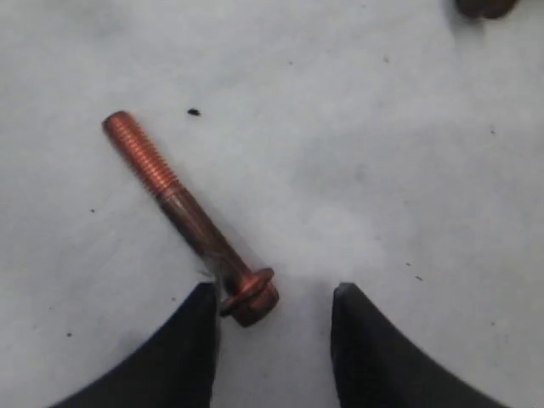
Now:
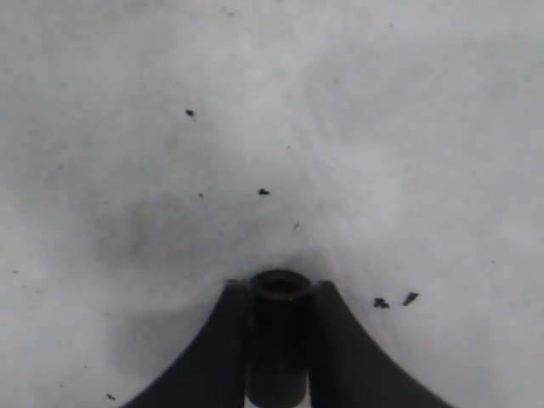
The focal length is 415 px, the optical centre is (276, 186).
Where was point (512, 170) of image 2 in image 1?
out of view
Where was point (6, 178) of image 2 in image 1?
[496, 247]
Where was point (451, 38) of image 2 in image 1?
out of view
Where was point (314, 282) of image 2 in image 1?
on the gripper
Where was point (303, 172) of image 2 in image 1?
out of view
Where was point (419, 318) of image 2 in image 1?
out of view
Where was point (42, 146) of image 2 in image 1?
[529, 221]
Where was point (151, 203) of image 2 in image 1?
out of view
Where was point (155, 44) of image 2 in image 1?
out of view
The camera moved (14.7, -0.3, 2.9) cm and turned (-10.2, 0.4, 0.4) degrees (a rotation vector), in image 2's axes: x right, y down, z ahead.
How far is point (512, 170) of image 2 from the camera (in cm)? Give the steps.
Same point in image 1: out of view, so can't triangulate
Estimated depth ≈ 12.6 cm
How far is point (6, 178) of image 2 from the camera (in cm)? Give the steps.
Same point in image 1: (496, 247)
Lens distortion: small
Corrected for the turn = (496, 247) rotated by (10.2, -0.4, -0.4) degrees = (490, 171)
Parallax in x = 490 - 6 = 484 px
Pixels from centre = 490 - 276 = 214 px
Depth = (focal length * move right - pixels from centre * move ahead) / parallax = (415 * 14.7 - 214 * 2.9) / 484 = (6100.5 - 620.6) / 484 = 5479.9 / 484 = 11.3 cm
